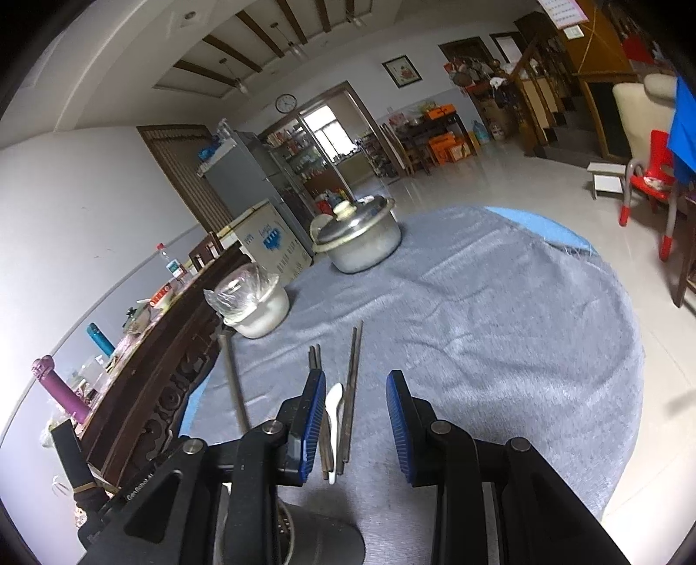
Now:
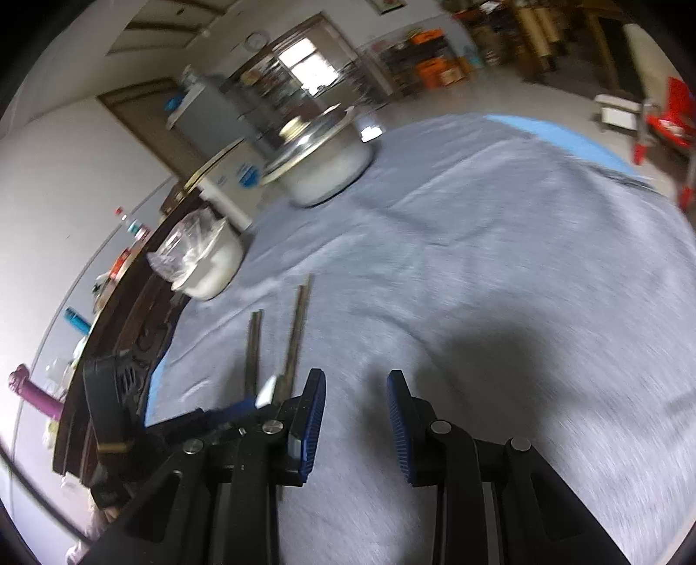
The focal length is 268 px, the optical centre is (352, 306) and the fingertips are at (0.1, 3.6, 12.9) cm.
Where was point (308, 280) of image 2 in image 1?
[359, 324]
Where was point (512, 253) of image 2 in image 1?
[496, 303]
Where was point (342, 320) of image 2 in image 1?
[389, 346]
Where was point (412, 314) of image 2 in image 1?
[437, 339]
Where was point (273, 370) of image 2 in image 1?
[337, 382]
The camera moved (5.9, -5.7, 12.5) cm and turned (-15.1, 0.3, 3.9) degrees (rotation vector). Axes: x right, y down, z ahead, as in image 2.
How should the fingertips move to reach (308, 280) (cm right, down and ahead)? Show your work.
In image 1: (359, 324)
Lens distortion: small
Corrected for the turn = (359, 324) rotated by (15.1, -0.3, -3.9) degrees = (356, 252)
Disparity in x = 356 - 308 = 48 px
Pixels from centre = 356 - 352 = 4 px
Depth = (focal length × move right - pixels from centre × move ahead) / disparity = (268 × 5.9 - 4 × 12.5) / 48 = (1581.2 - 50) / 48 = 1531.2 / 48 = 31.9 cm
Right of the camera ≈ -5.4 cm
Down from the camera ≈ -3.2 cm
From the fingertips = (right, down, depth) - fingertips = (-5.4, -3.2, 31.9) - (0.1, 3.6, 12.9) = (-5.5, -6.8, 19.0) cm
Between the fingers? no
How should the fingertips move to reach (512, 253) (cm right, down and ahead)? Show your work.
In image 1: (496, 303)
Lens distortion: too large to triangulate
Depth ≈ 17.2 cm
Right of the camera ≈ 11.9 cm
Down from the camera ≈ -4.0 cm
From the fingertips = (right, down, depth) - fingertips = (11.9, -4.0, 17.2) - (0.1, 3.6, 12.9) = (11.8, -7.6, 4.3) cm
Between the fingers? no
